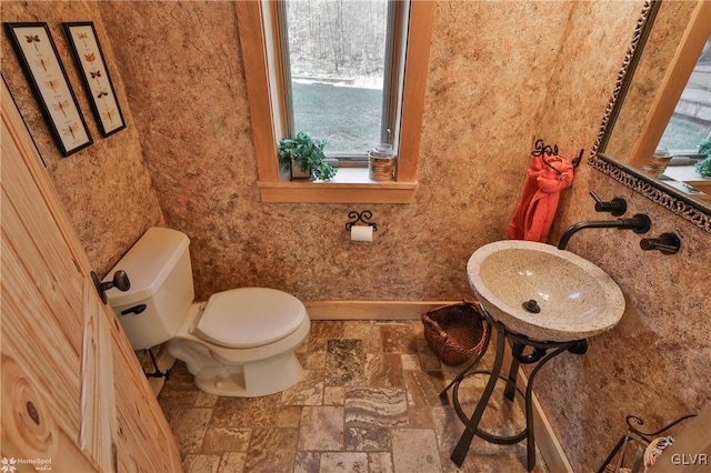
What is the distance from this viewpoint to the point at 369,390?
69.6 inches

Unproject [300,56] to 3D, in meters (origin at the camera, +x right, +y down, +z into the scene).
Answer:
(-0.26, -0.84, 1.63)

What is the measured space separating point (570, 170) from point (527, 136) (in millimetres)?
325

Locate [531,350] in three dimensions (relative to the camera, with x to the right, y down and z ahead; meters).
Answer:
(0.87, 0.56, 1.72)

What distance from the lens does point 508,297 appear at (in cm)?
131

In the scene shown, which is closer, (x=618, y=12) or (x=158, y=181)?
(x=618, y=12)

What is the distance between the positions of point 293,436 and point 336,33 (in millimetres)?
1824

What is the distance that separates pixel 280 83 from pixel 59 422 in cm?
151

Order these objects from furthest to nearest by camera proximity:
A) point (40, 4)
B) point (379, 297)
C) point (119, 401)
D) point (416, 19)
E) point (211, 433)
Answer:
point (379, 297) > point (211, 433) > point (416, 19) > point (40, 4) > point (119, 401)

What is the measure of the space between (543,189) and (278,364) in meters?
1.42

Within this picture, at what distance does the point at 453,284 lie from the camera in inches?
81.0

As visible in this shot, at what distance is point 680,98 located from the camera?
969 millimetres

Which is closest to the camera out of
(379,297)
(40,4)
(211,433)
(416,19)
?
(40,4)

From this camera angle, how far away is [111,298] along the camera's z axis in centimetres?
123

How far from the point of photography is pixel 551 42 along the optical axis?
4.66ft

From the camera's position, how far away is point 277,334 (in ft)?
4.98

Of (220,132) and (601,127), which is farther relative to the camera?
(220,132)

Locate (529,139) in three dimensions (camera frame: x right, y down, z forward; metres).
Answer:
(0.81, -0.45, 1.63)

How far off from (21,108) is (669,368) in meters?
1.98

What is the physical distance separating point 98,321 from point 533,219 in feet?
4.99

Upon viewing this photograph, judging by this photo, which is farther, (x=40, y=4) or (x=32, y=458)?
(x=40, y=4)

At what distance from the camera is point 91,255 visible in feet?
4.18

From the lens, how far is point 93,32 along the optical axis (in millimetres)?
1270
